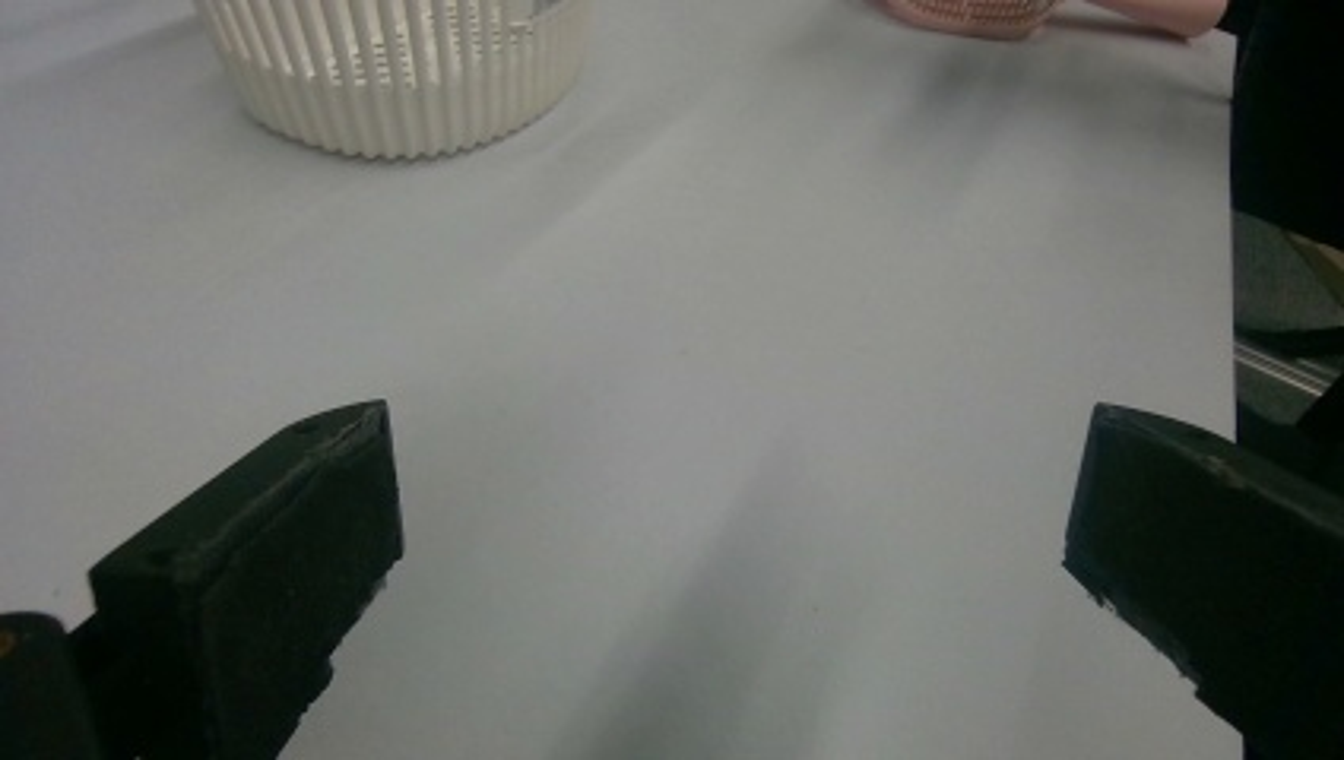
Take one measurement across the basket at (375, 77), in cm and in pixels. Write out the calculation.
Actual span ≈ 12.6 cm
Edges: (229, 79), (575, 79)
Span in the image = 575 - 229 = 346 px
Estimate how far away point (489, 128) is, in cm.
25.9
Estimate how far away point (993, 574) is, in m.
0.186
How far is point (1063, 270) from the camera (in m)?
0.273
